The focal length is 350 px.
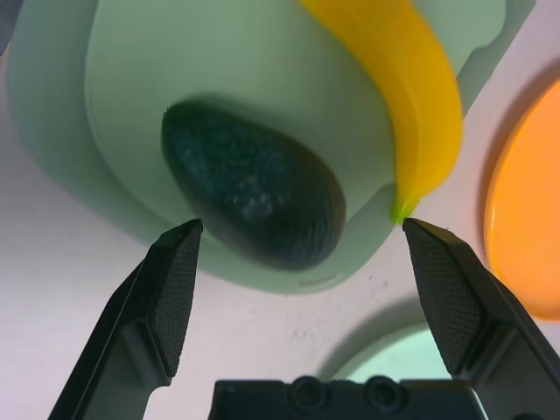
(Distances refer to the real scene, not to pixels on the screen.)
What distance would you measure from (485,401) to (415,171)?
0.12 meters

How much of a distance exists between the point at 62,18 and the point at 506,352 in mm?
199

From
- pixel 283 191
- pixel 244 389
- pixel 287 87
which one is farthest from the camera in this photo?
pixel 287 87

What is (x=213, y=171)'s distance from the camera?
0.468 feet

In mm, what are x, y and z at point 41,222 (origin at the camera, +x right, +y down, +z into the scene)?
(-114, 6, 167)

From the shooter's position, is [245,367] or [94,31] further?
[245,367]

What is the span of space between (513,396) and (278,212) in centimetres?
9.2

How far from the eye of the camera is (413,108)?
17.5 cm

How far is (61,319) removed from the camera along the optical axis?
0.585 ft

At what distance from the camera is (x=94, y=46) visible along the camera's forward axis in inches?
6.09

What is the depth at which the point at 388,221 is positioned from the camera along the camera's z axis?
20.7cm

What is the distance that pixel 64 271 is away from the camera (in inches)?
6.86

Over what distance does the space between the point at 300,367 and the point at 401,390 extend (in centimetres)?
17.4

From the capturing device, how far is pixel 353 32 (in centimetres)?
16.3

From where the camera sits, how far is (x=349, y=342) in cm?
22.5

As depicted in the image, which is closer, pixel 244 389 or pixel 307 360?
pixel 244 389

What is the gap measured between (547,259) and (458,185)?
0.10m

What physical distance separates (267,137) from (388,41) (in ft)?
0.26

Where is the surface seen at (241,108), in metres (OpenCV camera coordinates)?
(-0.017, -0.052, 0.176)

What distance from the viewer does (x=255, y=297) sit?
201mm

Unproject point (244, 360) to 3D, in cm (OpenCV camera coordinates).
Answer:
(-1.9, 9.2, 21.0)

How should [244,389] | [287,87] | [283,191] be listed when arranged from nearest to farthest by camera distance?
[244,389] → [283,191] → [287,87]

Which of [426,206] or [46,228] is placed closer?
[46,228]
